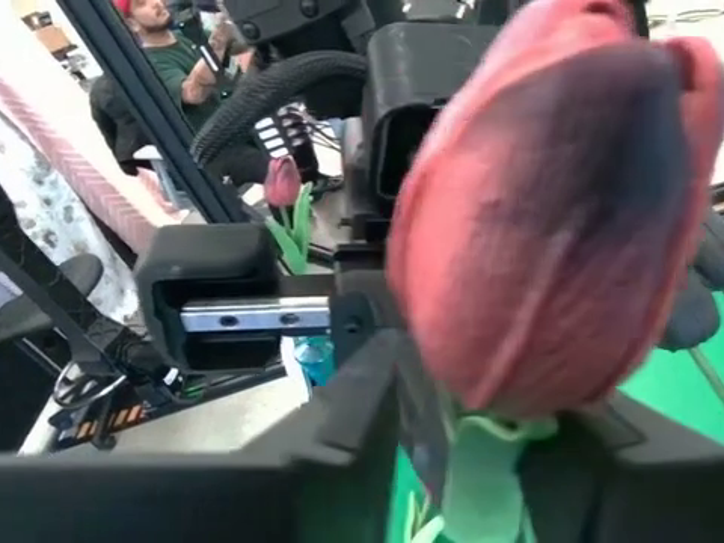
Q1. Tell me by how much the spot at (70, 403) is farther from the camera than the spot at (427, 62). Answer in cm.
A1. 207

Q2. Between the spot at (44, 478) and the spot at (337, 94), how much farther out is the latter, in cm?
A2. 16

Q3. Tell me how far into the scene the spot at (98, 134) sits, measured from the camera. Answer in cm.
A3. 262

